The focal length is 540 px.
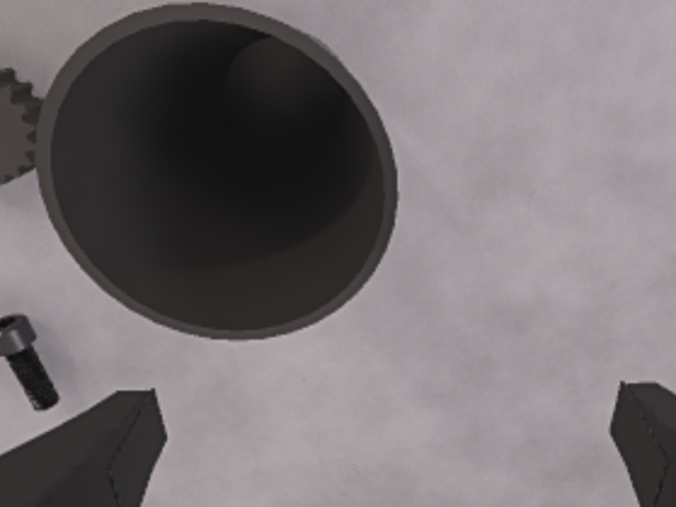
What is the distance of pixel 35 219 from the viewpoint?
0.254 metres

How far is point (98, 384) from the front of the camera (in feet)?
0.966

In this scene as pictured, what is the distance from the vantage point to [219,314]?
0.144 m

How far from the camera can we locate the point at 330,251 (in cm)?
15.4

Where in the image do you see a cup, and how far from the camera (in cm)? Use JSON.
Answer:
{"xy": [216, 171], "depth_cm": 19.9}

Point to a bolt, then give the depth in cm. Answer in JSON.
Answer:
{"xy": [25, 360], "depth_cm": 27.2}

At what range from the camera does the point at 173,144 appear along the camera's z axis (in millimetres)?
179

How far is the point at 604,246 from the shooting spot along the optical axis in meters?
0.248

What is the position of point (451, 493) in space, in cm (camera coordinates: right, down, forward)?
(7.1, 14.6, 32.4)

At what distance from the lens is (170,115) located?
0.176 metres

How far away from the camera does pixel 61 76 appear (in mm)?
113

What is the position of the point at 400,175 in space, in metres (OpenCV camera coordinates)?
(0.029, -0.034, 0.238)
